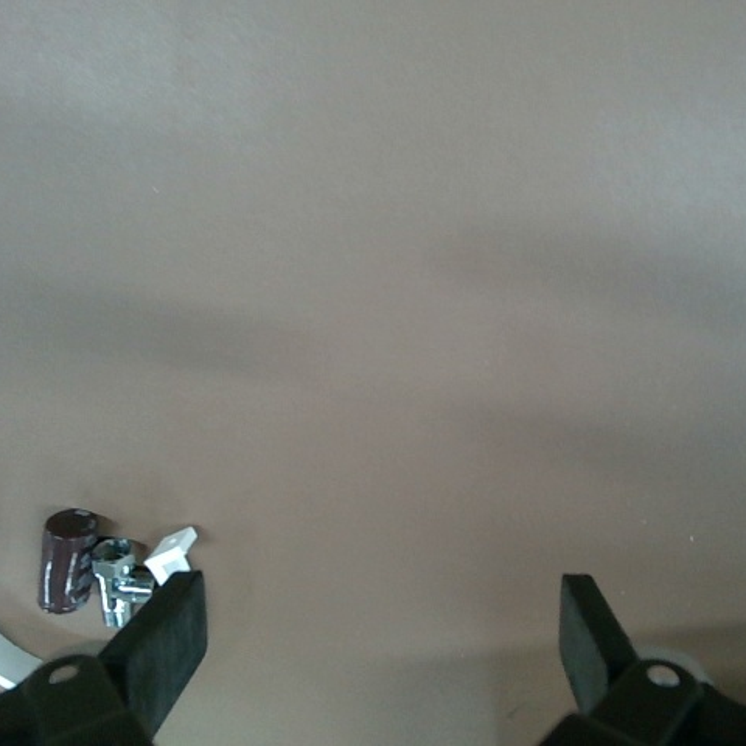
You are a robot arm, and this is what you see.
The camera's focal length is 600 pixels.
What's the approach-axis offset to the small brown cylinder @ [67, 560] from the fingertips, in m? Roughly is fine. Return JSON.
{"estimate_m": 0.20}
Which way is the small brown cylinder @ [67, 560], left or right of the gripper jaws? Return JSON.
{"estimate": "left"}
